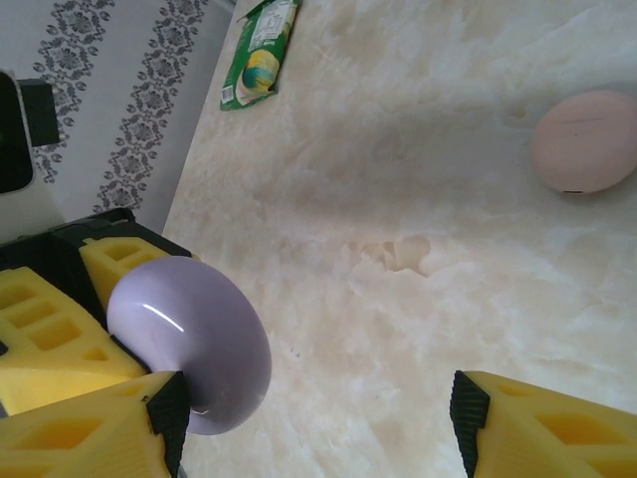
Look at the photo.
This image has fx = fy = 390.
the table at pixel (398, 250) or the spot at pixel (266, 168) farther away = The spot at pixel (266, 168)
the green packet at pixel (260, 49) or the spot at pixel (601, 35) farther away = The green packet at pixel (260, 49)
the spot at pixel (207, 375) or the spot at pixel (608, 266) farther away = The spot at pixel (608, 266)
